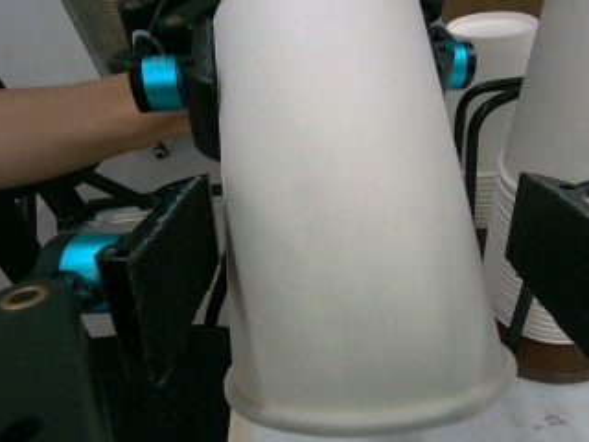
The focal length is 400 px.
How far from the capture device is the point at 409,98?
0.093m

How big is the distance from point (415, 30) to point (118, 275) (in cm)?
8.5

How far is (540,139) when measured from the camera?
0.520 feet

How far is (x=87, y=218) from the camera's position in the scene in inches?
68.64

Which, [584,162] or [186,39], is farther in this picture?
[584,162]

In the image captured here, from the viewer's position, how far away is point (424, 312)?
0.088m

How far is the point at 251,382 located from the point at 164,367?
26mm

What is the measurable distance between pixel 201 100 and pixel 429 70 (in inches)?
2.27

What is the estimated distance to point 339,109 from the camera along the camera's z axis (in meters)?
0.091

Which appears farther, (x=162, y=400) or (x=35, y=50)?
(x=35, y=50)

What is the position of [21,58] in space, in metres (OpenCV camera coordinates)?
(-1.426, -0.856, 2.225)

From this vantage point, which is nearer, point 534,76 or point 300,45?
point 300,45

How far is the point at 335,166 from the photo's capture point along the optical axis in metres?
0.091

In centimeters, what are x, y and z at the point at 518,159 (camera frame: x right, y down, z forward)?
(10.3, -2.8, 17.4)

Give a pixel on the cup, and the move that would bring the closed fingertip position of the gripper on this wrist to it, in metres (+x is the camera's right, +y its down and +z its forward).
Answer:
[346,212], offset (-0.007, -0.008, -0.021)

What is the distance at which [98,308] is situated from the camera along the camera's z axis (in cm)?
7.6

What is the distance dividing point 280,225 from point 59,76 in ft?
8.788

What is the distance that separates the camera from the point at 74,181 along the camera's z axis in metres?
0.426
